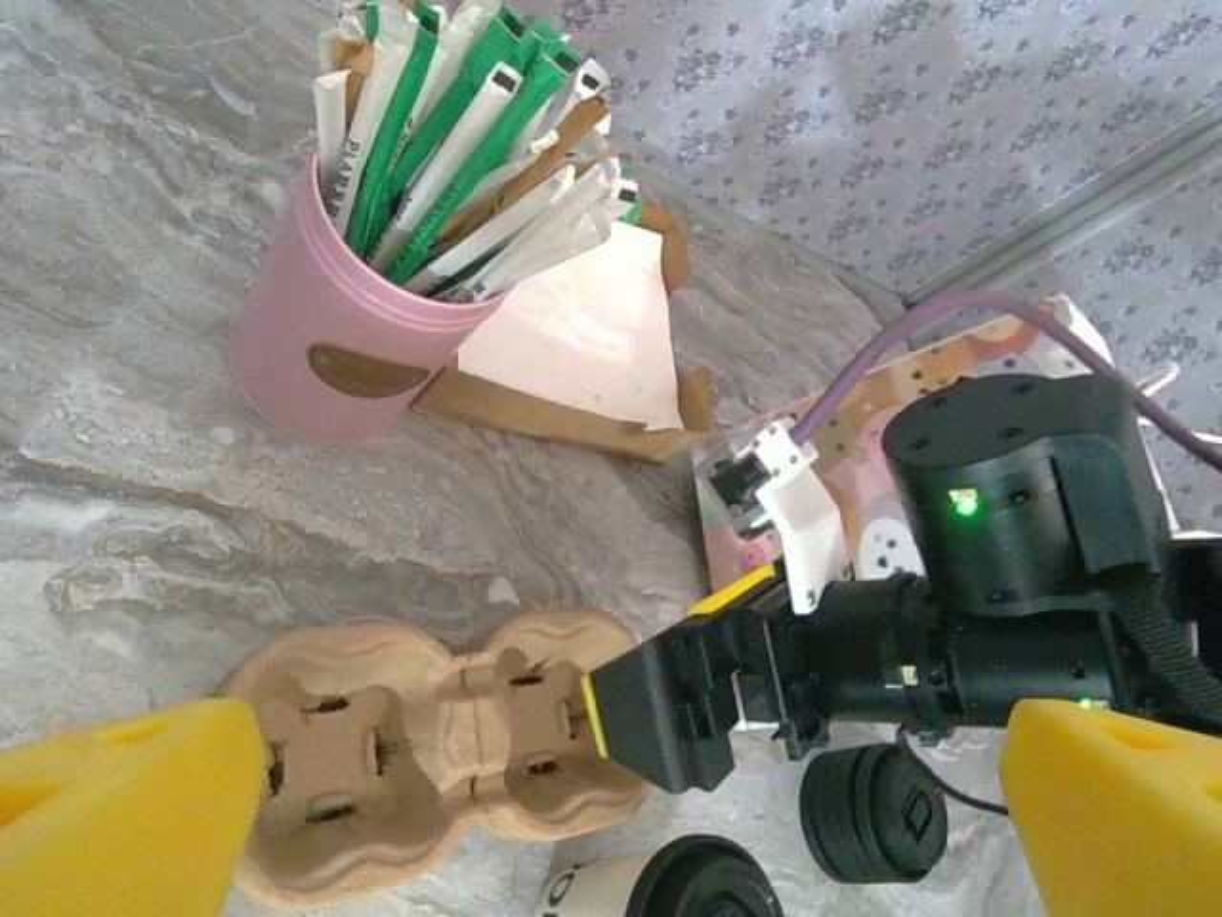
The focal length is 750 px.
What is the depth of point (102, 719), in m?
0.321
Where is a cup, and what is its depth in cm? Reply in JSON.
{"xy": [333, 344], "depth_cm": 34.5}
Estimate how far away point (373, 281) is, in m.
0.307
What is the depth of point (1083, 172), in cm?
81.4
